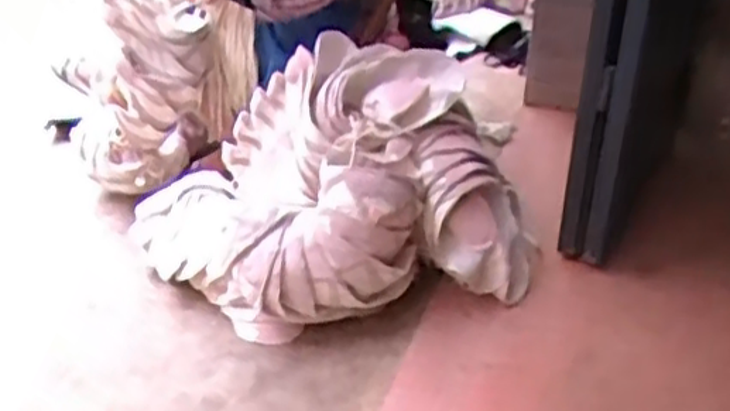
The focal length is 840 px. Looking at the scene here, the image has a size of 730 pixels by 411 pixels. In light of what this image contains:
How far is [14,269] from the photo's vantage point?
1.799 m

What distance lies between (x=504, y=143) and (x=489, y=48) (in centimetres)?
64.5

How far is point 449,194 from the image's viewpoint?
4.767ft

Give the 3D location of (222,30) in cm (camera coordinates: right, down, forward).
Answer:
(-29.6, -36.3, 173.7)

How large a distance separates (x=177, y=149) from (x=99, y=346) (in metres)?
0.517

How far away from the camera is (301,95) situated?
1464mm

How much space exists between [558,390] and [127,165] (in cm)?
97.8

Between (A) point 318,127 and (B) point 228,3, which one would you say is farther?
(B) point 228,3

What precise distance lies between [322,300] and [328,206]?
154 mm

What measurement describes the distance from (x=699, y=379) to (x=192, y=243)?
0.849 metres

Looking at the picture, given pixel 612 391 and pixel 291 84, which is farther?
pixel 291 84

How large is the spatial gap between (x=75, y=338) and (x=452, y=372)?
0.663 meters

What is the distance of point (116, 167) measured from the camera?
1746mm

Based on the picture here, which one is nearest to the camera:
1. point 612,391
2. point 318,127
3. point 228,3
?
point 612,391

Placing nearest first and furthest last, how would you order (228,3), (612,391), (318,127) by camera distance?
(612,391) → (318,127) → (228,3)

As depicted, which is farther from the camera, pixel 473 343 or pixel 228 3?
pixel 228 3

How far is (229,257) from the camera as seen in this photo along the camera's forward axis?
137.8cm

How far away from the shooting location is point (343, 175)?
52.87 inches

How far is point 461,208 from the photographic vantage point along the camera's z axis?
57.21 inches

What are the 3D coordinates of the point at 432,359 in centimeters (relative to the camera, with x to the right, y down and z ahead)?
(10.7, 24.4, 134.1)

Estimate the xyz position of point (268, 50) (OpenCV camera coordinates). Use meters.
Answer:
(-0.191, -0.309, 1.667)

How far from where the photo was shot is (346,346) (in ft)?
4.688

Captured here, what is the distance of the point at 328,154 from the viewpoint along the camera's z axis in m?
1.451
